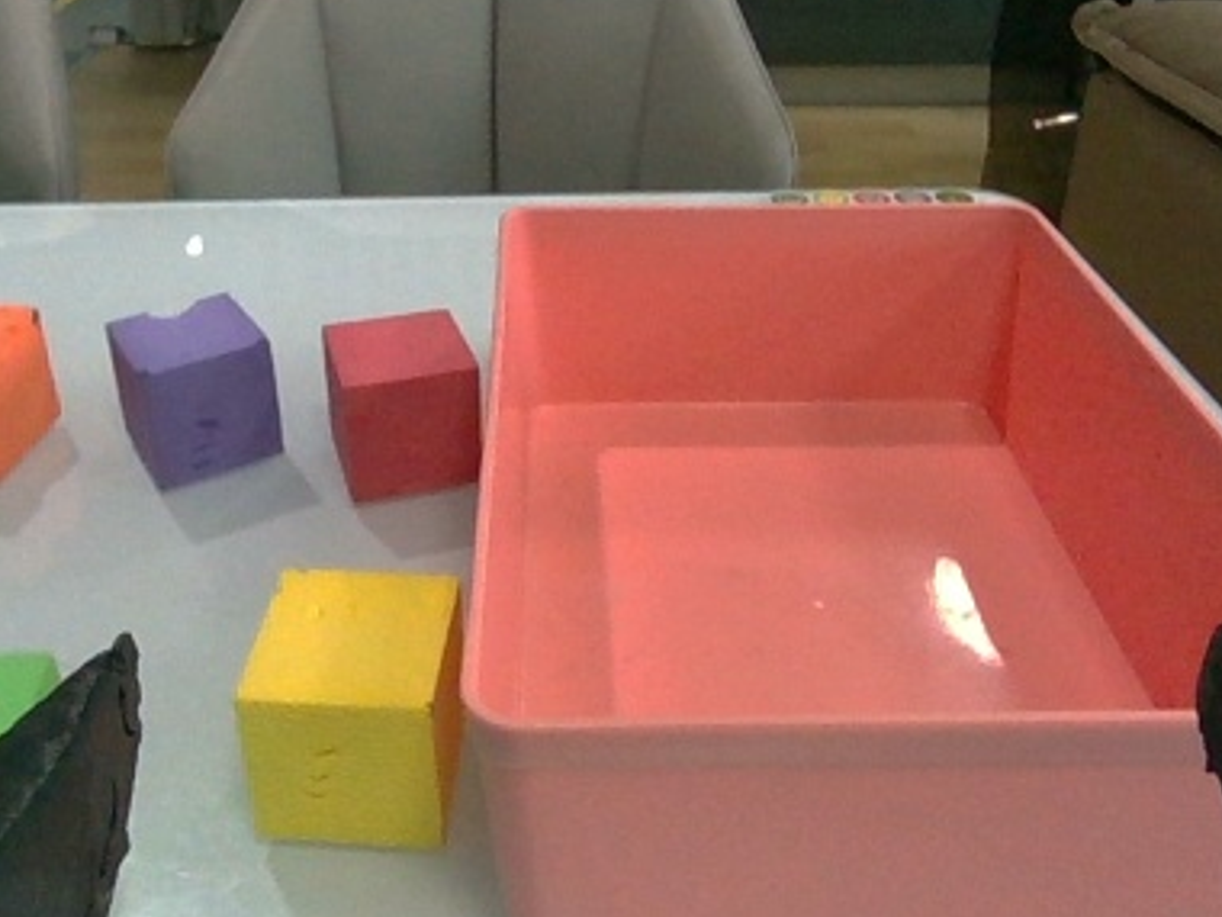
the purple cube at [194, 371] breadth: 67 mm
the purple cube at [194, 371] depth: 557 mm
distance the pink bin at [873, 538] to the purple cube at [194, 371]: 299 mm
